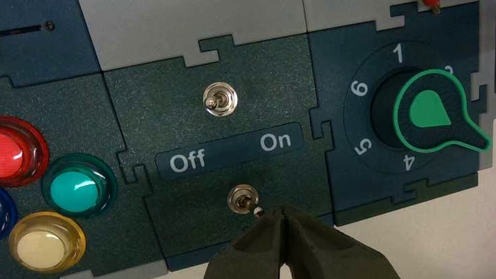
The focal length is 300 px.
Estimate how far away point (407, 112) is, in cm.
14.2
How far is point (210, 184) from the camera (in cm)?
15.4
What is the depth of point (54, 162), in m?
0.135
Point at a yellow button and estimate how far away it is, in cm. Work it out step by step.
Position in the image: (46, 235)
Edge pixels: (47, 211), (47, 272)
Span in pixels = 272 - 211 = 61 px
True span ≈ 2.9 cm
Depth = focal length · true span / span in pixels = 300 · 2.9 / 61 = 14.3 cm
